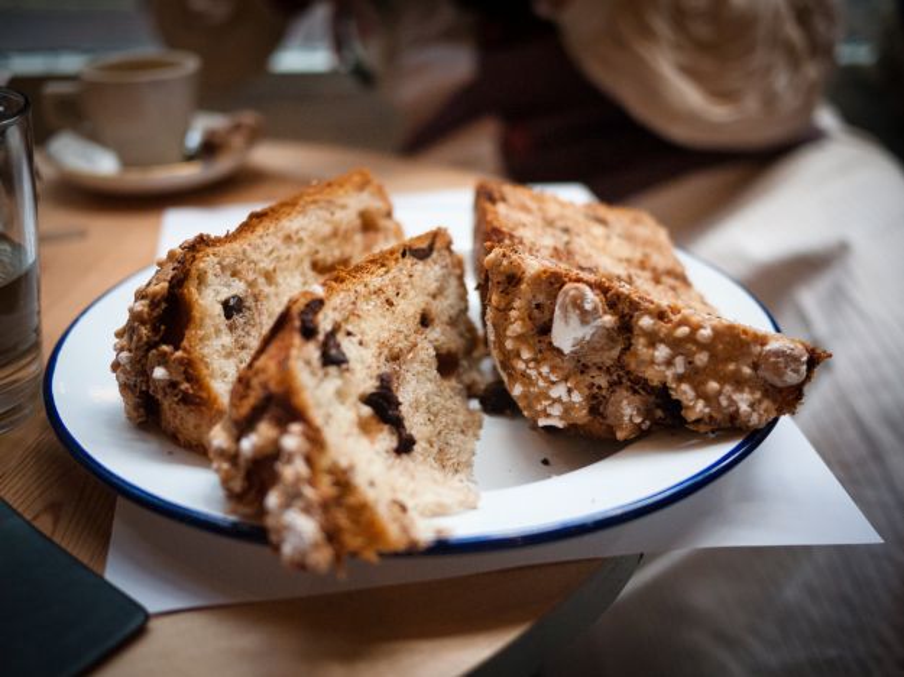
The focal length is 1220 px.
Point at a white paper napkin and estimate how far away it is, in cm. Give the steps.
Position in the image: (696, 521)
Edge pixels: (117, 504), (841, 492)
Span in pixels = sqrt((841 - 117)^2 + (504 - 492)^2) = 724 px
Real span ≈ 24.6 cm
Depth = focal length * real span / span in pixels = 1220 * 24.6 / 724 = 41.5 cm
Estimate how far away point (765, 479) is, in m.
0.442
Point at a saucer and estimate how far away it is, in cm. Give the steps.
Position in the image: (185, 175)
Edge pixels: (49, 172), (255, 141)
Span in pixels = sqrt((255 - 49)^2 + (172 - 141)^2) = 208 px
Real span ≈ 12.5 cm
Depth = focal length * real span / span in pixels = 1220 * 12.5 / 208 = 73.3 cm
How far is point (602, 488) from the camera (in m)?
0.407
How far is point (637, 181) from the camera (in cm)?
86.3
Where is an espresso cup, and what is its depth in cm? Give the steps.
Position in the image: (130, 104)
Edge pixels: (45, 106), (195, 103)
Span in pixels = sqrt((195 - 45)^2 + (106 - 103)^2) = 150 px
Real span ≈ 8.7 cm
Depth = focal length * real span / span in pixels = 1220 * 8.7 / 150 = 70.8 cm
